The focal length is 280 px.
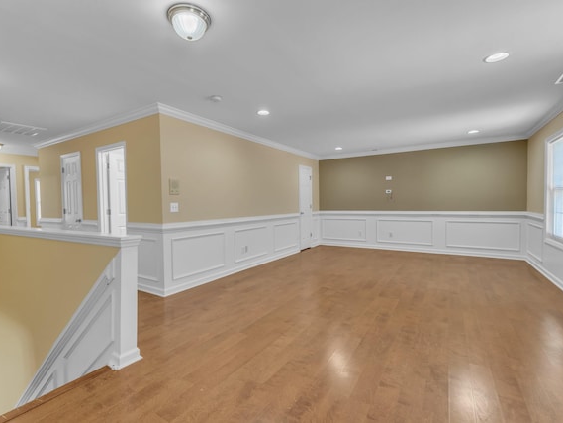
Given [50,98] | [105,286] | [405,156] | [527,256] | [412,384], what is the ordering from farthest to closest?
1. [405,156]
2. [527,256]
3. [50,98]
4. [105,286]
5. [412,384]

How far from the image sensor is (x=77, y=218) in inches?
189

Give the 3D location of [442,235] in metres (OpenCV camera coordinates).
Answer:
(3.71, 0.55, 6.61)

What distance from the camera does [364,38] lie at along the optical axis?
227 centimetres

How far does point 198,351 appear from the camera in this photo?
234cm

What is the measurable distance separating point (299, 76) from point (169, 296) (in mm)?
3156

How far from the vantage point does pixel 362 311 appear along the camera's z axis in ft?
10.4

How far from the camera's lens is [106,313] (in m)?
2.25

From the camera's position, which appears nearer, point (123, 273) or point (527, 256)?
point (123, 273)

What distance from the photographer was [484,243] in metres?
6.21

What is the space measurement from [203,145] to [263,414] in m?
3.70

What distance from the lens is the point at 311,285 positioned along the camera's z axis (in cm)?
418

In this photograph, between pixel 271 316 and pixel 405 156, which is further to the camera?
pixel 405 156

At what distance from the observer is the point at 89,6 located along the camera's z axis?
5.88 feet

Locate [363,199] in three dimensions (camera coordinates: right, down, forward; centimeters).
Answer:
(217, -32, 752)

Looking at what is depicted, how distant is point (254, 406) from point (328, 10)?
2.61 metres

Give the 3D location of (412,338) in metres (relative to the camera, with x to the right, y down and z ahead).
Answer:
(1.17, 1.14, 2.57)

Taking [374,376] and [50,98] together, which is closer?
[374,376]

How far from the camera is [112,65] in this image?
8.46ft

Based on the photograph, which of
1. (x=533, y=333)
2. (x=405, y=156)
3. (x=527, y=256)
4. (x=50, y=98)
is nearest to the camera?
(x=533, y=333)

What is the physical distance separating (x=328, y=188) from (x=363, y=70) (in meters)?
5.24

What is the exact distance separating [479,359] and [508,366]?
172mm

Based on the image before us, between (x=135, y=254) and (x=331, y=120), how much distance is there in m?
3.59
